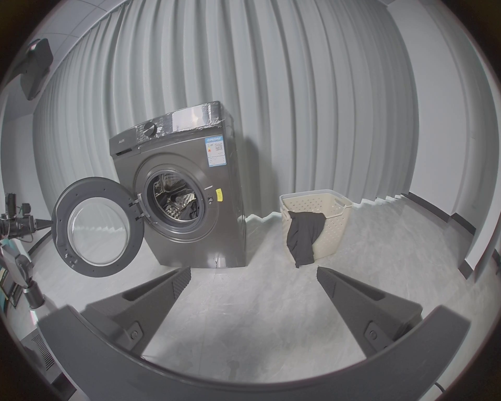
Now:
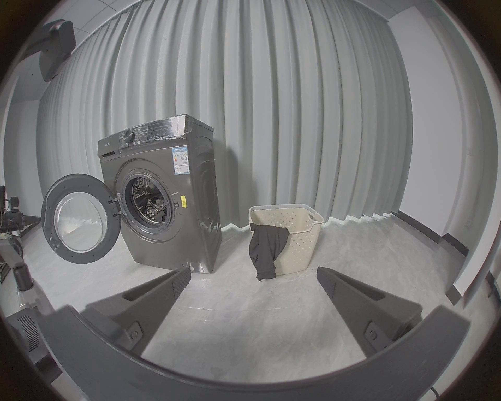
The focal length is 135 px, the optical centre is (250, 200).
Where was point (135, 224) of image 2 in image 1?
[161, 225]
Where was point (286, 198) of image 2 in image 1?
[307, 185]
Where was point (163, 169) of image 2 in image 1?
[194, 161]
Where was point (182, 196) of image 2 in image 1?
[217, 190]
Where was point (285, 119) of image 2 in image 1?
[302, 106]
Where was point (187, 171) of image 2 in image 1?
[223, 162]
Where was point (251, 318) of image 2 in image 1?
[295, 305]
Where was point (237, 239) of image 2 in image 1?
[262, 229]
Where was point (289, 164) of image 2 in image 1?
[308, 151]
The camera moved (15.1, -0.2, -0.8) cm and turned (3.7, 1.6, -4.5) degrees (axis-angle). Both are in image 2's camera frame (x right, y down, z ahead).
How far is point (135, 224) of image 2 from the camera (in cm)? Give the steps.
Same point in image 1: (161, 225)
Lens distortion: too large to triangulate
Estimated depth: about 62.0 cm
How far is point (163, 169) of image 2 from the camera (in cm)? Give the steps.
Same point in image 1: (194, 161)
Lens distortion: too large to triangulate
Estimated depth: about 51.0 cm
